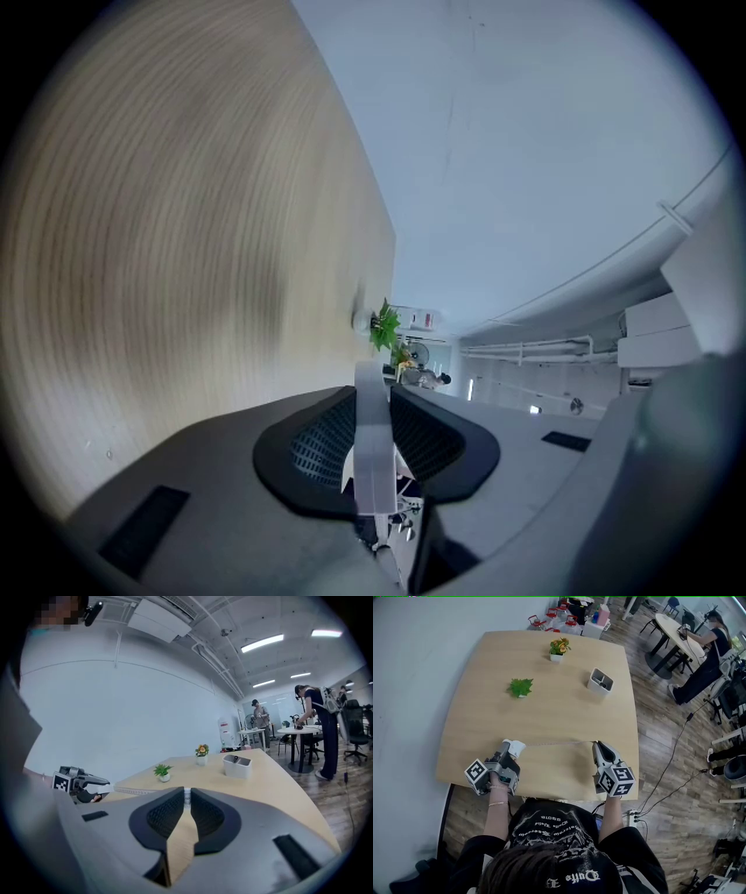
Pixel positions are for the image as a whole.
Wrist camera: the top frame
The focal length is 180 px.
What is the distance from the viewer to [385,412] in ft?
0.322

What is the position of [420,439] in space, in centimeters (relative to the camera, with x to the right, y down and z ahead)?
(2.3, 6.9, 7.1)

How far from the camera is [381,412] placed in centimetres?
9.8

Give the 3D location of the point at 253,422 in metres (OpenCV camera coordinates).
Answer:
(-0.050, 0.052, 0.056)

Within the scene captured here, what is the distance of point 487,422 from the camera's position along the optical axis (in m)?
0.055

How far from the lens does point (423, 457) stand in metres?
0.064

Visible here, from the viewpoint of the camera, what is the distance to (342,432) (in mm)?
84

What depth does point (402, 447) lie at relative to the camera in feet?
0.274

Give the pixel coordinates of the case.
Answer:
(372, 450)

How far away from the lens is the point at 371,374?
0.380 feet

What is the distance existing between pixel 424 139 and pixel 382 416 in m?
0.612

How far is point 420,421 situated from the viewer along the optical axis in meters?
0.074
